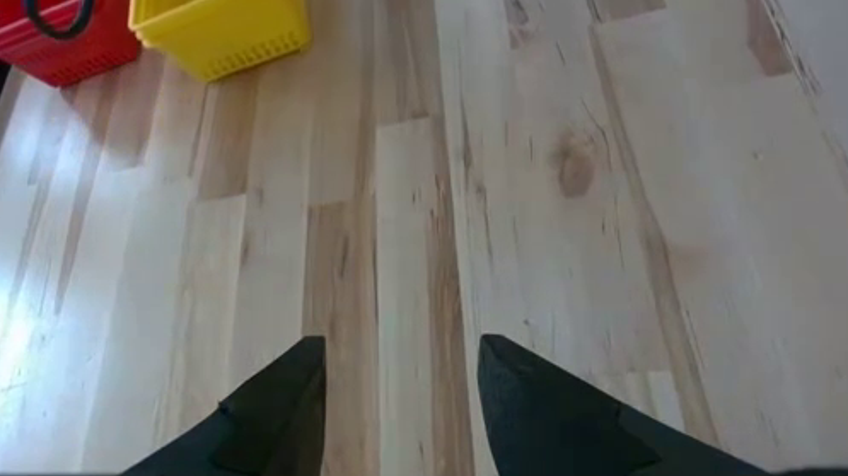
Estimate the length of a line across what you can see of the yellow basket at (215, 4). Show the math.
Actual size ≈ 12.2 cm
Edge pixels: (130, 17), (306, 17)
Apparent size = 306 - 130 = 176 px
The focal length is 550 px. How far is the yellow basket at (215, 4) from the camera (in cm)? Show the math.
Depth = focal length × actual size / apparent size = 550 × 12.2 / 176 = 38.1 cm
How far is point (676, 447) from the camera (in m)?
0.064
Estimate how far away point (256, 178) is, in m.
0.370
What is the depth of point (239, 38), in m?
0.391
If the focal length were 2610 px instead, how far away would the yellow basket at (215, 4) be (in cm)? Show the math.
Depth = focal length × actual size / apparent size = 2610 × 12.2 / 176 = 180.9 cm
